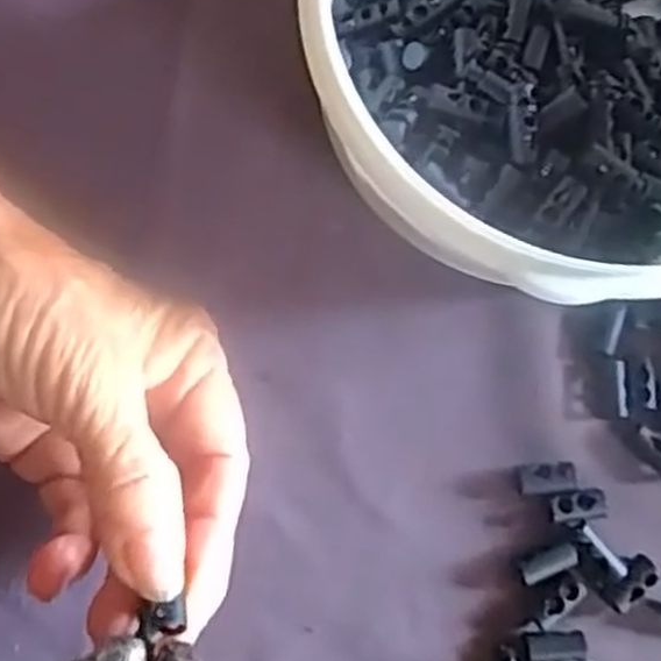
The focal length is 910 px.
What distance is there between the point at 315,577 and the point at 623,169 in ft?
0.519

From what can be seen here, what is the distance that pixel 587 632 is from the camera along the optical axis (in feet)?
0.986

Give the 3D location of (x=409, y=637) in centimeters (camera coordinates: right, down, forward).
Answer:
(2.3, 9.2, 29.8)

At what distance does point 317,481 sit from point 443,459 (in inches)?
1.63

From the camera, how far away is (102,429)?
223mm

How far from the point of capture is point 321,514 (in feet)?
0.981

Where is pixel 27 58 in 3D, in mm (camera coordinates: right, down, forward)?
(-107, -96, 303)

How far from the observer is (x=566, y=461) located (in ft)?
1.003

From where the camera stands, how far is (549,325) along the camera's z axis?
1.015 feet

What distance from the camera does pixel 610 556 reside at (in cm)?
30.2

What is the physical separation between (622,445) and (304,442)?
0.336ft

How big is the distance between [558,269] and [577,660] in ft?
0.422

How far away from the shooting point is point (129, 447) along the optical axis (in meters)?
0.222

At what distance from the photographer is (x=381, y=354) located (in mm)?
304

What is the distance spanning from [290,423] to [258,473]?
1.9 cm

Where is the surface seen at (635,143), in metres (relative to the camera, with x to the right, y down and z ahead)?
(0.099, -0.062, 0.300)

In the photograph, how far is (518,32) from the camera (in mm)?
307
